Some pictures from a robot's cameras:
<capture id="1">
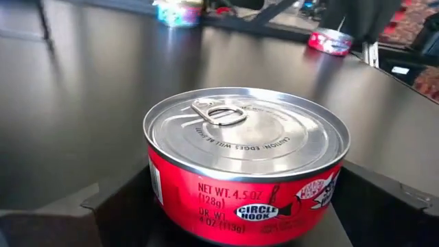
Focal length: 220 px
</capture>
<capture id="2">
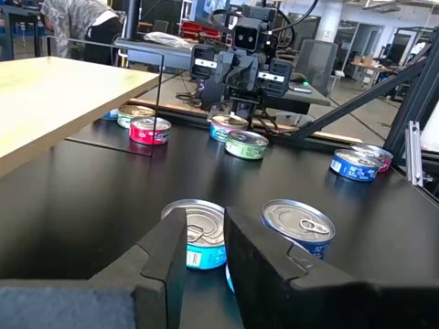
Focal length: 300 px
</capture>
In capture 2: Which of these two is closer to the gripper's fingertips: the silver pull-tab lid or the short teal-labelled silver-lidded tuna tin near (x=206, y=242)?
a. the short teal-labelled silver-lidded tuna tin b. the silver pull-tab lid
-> a.
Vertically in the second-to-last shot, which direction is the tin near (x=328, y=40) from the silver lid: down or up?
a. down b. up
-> b.
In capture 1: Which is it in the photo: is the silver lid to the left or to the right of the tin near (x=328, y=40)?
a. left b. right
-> a.
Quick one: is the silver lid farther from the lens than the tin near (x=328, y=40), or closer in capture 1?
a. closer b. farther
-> a.
